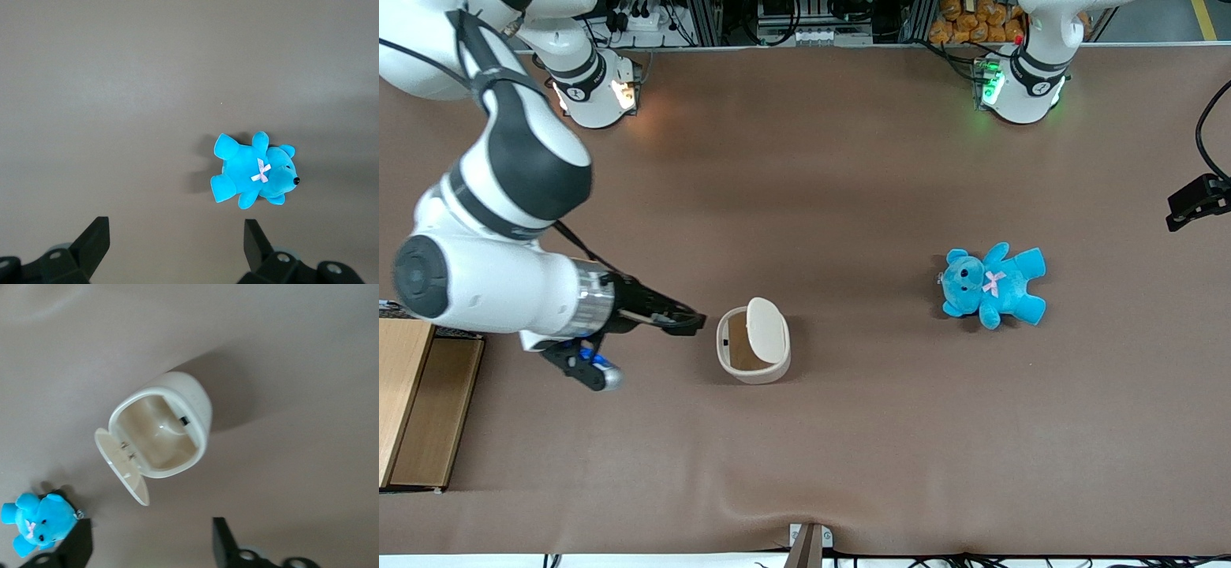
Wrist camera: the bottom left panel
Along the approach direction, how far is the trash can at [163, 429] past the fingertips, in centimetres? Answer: 30.1
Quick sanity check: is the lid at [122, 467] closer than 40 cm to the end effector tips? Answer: yes
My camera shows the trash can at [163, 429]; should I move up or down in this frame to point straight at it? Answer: up
